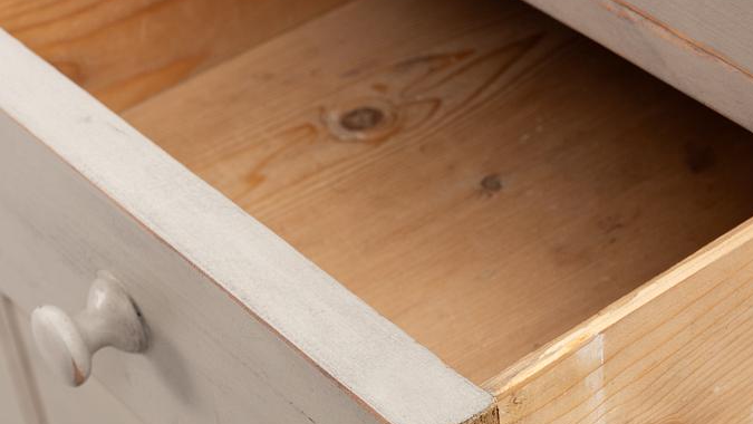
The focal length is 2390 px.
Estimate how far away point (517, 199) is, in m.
1.149
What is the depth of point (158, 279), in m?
0.983
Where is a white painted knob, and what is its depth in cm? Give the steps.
Location: (88, 330)
Opposite edges: (40, 353), (136, 307)
Size in pixels = sqrt((136 - 40)^2 + (353 - 307)^2) = 106 px
Actual size: about 4.5 cm
Depth = focal length * actual size / size in pixels = 2390 * 4.5 / 106 = 101.5 cm
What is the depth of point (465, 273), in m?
1.102
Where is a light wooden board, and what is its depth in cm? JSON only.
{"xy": [636, 408], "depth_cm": 93.8}
